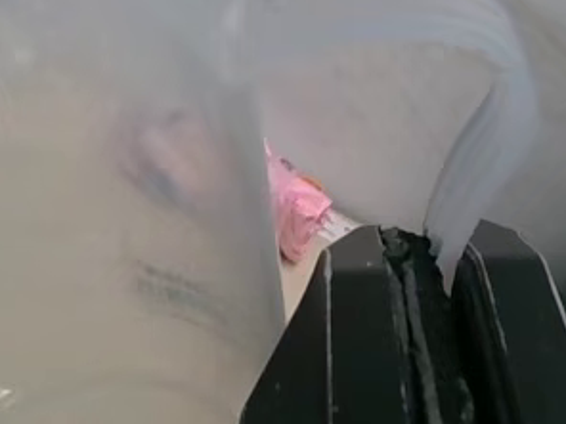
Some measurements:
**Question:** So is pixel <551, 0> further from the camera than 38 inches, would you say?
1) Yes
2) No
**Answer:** 2

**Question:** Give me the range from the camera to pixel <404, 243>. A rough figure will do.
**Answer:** 3 inches

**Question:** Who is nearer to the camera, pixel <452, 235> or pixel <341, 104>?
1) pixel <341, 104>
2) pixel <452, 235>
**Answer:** 2

